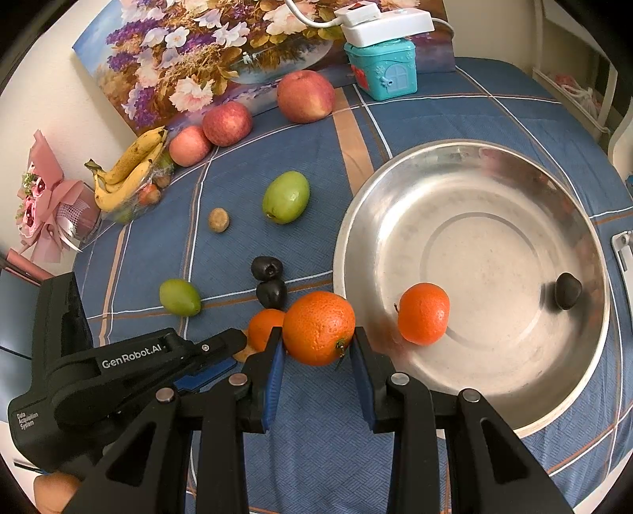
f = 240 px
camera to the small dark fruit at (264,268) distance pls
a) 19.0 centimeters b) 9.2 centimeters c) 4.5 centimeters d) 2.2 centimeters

a

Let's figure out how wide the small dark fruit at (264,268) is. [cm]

2.6 centimeters

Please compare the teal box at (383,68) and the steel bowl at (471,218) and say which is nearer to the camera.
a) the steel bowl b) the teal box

a

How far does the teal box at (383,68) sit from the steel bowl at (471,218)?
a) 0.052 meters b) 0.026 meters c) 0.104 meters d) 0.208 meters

d

